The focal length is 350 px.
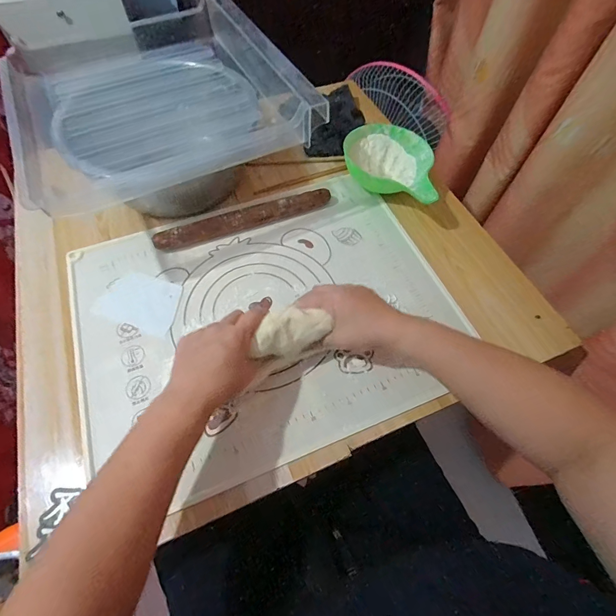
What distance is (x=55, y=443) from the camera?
40.2 cm

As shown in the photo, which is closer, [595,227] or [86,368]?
[86,368]

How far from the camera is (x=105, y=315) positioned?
48.3 centimetres

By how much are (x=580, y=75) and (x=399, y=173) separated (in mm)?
282

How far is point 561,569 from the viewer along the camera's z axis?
15.88 inches

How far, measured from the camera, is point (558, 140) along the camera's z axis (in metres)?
0.582

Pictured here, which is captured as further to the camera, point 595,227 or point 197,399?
point 595,227

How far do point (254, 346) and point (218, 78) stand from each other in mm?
464

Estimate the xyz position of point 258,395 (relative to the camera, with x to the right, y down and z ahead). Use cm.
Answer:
(-6.1, 10.7, 42.9)

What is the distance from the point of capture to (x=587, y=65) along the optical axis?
504mm

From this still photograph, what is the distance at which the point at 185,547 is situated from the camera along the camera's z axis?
0.405 m

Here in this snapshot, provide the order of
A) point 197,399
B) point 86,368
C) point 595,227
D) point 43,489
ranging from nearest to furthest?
1. point 197,399
2. point 43,489
3. point 86,368
4. point 595,227

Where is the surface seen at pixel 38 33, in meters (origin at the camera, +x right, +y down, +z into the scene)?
(-0.997, -1.016, 1.299)

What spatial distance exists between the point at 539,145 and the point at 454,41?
32.8 centimetres

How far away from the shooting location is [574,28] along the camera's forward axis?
19.41 inches

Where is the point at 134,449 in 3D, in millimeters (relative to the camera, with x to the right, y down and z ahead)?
(-140, 114, 283)

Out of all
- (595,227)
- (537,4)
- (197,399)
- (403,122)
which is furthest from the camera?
(403,122)

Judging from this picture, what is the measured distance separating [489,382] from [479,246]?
289 mm

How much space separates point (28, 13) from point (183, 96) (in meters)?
1.284

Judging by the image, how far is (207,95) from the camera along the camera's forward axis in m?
0.548

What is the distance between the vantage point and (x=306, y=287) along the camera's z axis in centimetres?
50.9

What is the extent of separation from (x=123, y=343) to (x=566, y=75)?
0.751 meters
